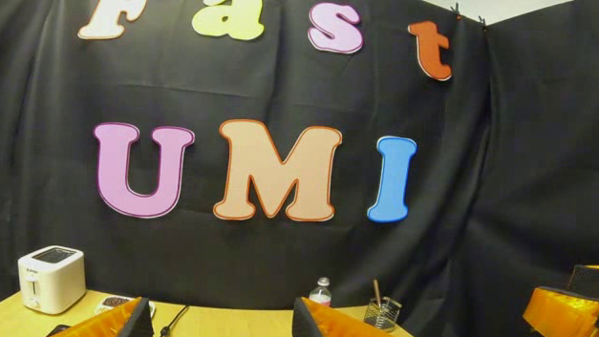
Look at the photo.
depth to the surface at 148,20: 76.9cm.
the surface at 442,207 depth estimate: 90.8cm.
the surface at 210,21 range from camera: 80.8cm.
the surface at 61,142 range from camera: 70.5cm.
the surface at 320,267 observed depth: 85.9cm.
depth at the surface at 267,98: 82.0cm.
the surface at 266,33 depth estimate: 82.9cm.
